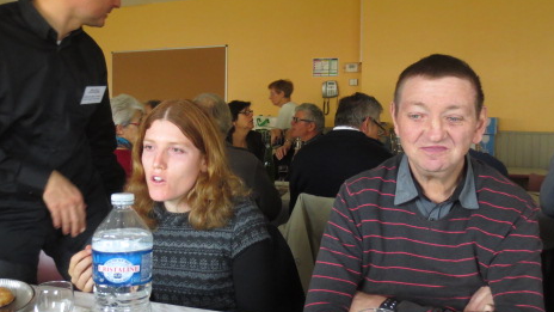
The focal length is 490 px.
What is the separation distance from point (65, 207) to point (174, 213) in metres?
0.34

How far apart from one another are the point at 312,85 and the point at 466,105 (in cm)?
584

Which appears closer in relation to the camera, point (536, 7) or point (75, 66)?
point (75, 66)

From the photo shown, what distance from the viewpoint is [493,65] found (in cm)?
608

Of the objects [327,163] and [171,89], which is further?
[171,89]

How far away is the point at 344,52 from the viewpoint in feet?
22.8

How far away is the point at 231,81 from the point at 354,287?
21.0 feet

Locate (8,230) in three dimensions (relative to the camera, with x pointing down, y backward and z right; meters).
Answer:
(0.26, -1.69, -0.94)

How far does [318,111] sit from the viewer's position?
4472mm

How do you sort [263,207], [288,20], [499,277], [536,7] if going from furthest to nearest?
[288,20], [536,7], [263,207], [499,277]

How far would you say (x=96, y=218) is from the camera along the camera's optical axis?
77.3 inches

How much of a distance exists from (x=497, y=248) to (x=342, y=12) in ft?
19.7

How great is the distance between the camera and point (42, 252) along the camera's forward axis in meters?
1.93

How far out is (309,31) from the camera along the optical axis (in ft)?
23.1

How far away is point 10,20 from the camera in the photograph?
1678 mm

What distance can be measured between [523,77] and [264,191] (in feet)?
15.2

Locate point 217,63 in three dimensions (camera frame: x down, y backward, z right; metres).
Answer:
(-1.43, -7.56, -0.92)

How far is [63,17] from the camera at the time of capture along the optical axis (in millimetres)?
1768

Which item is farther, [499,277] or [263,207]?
[263,207]

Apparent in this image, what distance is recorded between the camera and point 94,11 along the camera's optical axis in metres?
1.82

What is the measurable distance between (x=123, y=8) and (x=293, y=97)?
10.7 ft

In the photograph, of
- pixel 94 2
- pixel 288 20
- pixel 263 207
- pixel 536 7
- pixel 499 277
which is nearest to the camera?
pixel 499 277

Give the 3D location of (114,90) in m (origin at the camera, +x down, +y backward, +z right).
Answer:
(-1.11, -8.21, -2.77)
